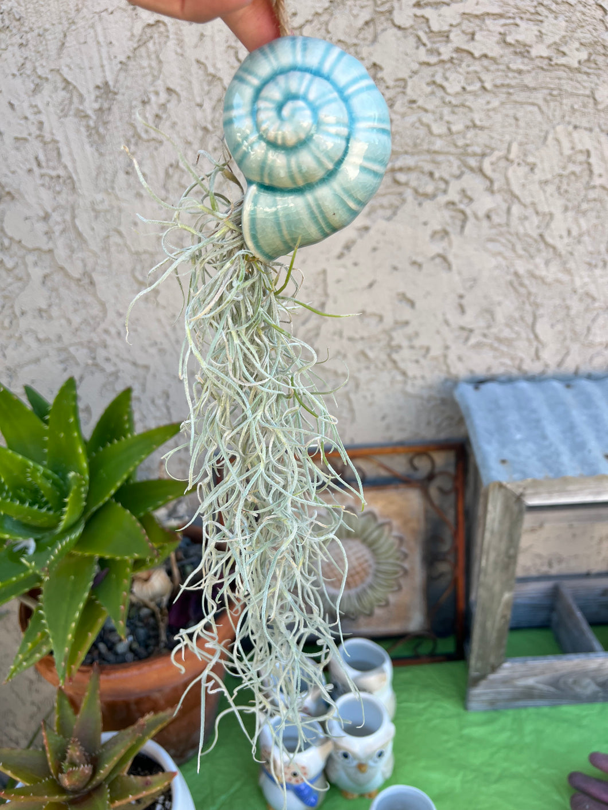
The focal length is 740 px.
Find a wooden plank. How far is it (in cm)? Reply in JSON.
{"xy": [494, 580], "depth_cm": 56.8}
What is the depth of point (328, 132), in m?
0.325
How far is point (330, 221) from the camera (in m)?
0.344
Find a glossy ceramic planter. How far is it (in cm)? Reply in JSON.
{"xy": [147, 692], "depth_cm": 52.7}
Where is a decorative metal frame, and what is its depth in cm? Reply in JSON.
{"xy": [435, 541], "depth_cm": 68.3}
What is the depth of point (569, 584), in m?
0.700
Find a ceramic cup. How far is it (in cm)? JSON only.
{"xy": [360, 745], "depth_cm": 52.0}
